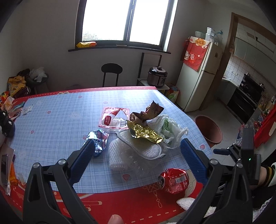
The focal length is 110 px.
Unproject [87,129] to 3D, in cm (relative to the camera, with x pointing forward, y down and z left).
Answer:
(42.9, 8.6, 22.3)

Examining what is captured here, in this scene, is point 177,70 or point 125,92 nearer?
point 125,92

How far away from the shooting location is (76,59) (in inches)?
42.57

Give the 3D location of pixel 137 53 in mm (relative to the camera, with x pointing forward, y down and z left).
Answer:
(1408, -833, 18)

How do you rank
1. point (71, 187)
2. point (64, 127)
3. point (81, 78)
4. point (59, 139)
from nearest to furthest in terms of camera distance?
1. point (71, 187)
2. point (59, 139)
3. point (64, 127)
4. point (81, 78)

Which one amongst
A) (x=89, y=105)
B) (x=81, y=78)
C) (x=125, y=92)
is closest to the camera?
(x=89, y=105)

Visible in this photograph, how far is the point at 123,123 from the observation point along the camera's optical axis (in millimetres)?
493

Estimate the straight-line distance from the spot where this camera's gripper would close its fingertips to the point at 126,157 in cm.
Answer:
21.1

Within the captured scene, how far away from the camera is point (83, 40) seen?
104.3 centimetres

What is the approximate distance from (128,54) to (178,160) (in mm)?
1438

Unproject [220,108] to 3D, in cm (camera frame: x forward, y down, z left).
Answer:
(238.1, -6.3, -236.9)

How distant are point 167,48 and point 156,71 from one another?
2.031ft

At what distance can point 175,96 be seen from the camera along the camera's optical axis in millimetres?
1825

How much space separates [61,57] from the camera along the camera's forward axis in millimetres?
947

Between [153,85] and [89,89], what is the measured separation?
100.1 centimetres

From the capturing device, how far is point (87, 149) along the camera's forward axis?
0.305 feet

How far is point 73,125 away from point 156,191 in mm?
444

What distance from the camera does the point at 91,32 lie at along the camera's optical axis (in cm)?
102.2

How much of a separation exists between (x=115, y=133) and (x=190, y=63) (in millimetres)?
1701

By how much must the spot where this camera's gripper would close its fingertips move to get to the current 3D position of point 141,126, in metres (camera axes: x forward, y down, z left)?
(0.293, 0.031, -0.011)

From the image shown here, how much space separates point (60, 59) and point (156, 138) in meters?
1.41

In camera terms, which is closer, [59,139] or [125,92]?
[59,139]

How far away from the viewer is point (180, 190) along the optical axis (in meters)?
0.25

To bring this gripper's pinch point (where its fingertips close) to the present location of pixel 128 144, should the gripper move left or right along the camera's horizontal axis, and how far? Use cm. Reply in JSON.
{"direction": "left", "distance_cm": 3.1}

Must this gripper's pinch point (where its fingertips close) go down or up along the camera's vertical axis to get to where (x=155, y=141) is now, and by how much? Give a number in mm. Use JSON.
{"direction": "down", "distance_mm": 75}

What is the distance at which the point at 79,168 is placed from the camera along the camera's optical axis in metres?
0.07
